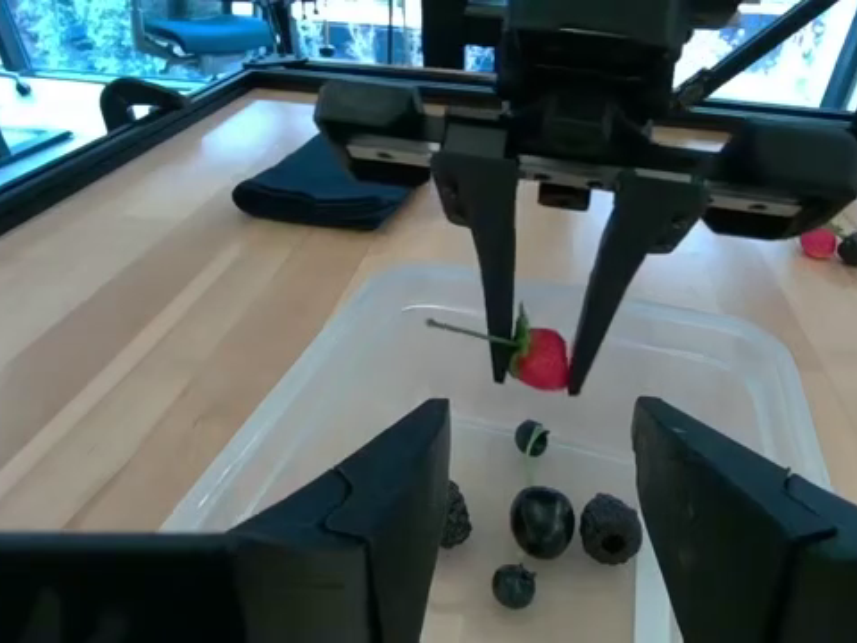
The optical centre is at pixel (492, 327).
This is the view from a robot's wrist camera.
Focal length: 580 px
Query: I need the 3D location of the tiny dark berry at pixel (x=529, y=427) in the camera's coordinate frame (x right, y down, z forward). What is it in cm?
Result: 1.7, 4.6, 26.6
